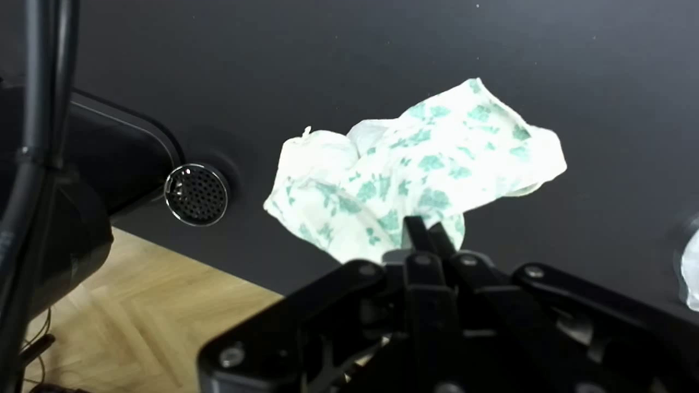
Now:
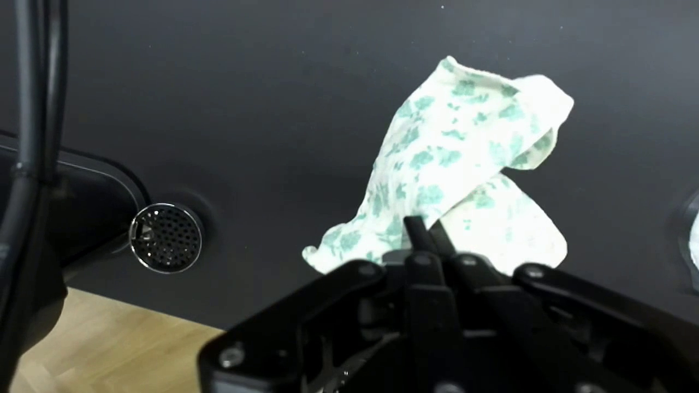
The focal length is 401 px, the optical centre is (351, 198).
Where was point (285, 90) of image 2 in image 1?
[316, 70]
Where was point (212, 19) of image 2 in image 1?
out of view
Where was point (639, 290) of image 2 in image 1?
[627, 293]
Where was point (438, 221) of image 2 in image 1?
moved
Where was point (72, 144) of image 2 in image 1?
[118, 100]
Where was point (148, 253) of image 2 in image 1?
[180, 206]
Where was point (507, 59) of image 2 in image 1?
[534, 64]
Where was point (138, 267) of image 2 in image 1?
[172, 217]
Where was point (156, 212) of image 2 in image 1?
[189, 171]
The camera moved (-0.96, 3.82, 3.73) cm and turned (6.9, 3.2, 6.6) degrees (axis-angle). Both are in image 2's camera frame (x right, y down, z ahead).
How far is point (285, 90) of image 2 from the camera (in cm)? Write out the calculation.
Same point in image 1: (316, 70)
Lens distortion: small
Corrected for the turn = (316, 70) rotated by (-6.9, -3.2, -6.6) degrees = (283, 127)
Parallax in y = 127 - 90 = 37 px
Pixels from centre = 127 - 198 = -71 px
Depth = (focal length * move down - pixels from centre * move ahead) / parallax = (401 * 3.82 - (-71) * 3.73) / 37 = (1531.82 - (-264.83)) / 37 = 1796.65 / 37 = 48.6 cm
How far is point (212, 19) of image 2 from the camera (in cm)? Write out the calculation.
Same point in image 1: out of view, so can't triangulate
Depth: about 46.3 cm
